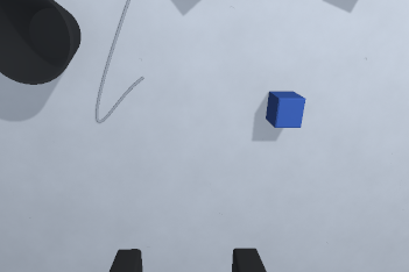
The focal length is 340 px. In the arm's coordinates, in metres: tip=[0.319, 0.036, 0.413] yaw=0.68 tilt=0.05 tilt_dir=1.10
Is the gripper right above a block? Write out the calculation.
Block: at (285, 109)
Spot straight below the gripper: (172, 90)
Gap right in the picture ≈ 0.128 m
Gap up in the picture ≈ -0.018 m
Picture right, in the arm's axes = (cos(yaw), sin(yaw)) = (cos(0.68), sin(0.68)) = (0.778, 0.629)
Picture up, in the arm's axes = (-sin(yaw), cos(yaw)) = (-0.629, 0.778)
Move = gap right × picture right + gap up × picture up = 0.128 × (0.778, 0.629) + (-0.018) × (-0.629, 0.778) = (0.111, 0.067) m
New position = tip + move = (0.319, 0.036) + (0.111, 0.067) = (0.430, 0.103) m
Length of the move = √(0.111² + 0.067²) = 0.130 m
Lined up (within 0.02 m)? 0.130 ≥ 0.02, so no
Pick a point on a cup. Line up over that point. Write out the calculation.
Cup: at (27, 34)
Spot straight below the gripper: (172, 90)
Gap right in the picture ≈ -0.159 m
Gap up in the picture ≈ 0.069 m
Picture right, in the arm's axes = (cos(yaw), sin(yaw)) = (cos(0.68), sin(0.68)) = (0.778, 0.629)
Picture up, in the arm's axes = (-sin(yaw), cos(yaw)) = (-0.629, 0.778)
Move = gap right × picture right + gap up × picture up = -0.159 × (0.778, 0.629) + 0.069 × (-0.629, 0.778) = (-0.167, -0.046) m
New position = tip + move = (0.319, 0.036) + (-0.167, -0.046) = (0.152, -0.010) m
Length of the move = √((-0.167)² + (-0.046)²) = 0.173 m
Lined up before the move (within 0.02 m)? 0.173 ≥ 0.02, so no
